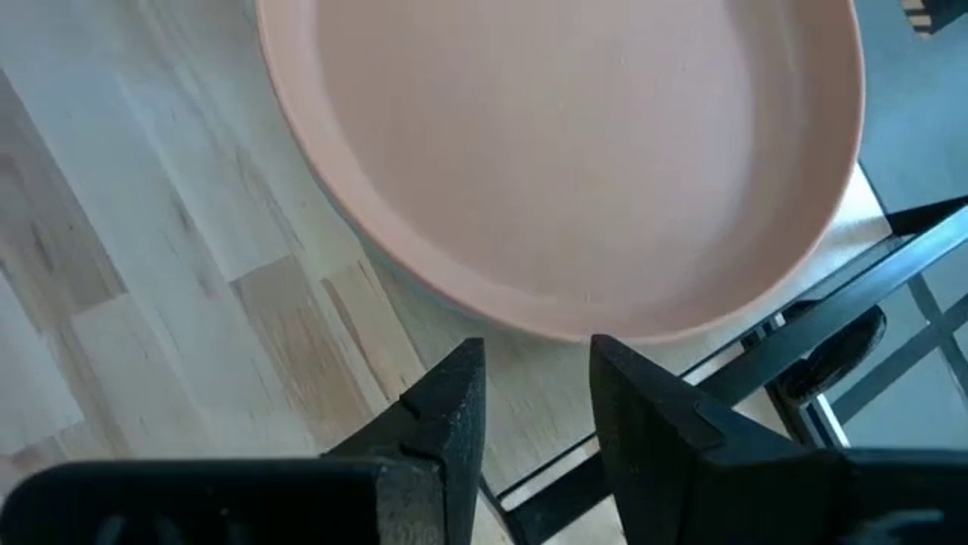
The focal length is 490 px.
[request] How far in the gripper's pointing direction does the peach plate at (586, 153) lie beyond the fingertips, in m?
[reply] ~0.068 m.
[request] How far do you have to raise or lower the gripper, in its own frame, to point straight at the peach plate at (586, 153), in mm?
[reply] Up: 36 mm.
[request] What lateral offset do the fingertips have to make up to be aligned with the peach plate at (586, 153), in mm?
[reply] Right: 19 mm.
